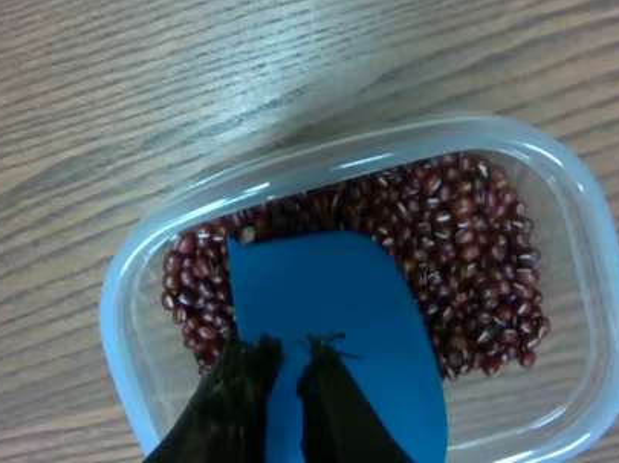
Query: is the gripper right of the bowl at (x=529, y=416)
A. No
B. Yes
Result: A
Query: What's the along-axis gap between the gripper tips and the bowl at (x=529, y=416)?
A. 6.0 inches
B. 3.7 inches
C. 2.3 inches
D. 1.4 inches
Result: B
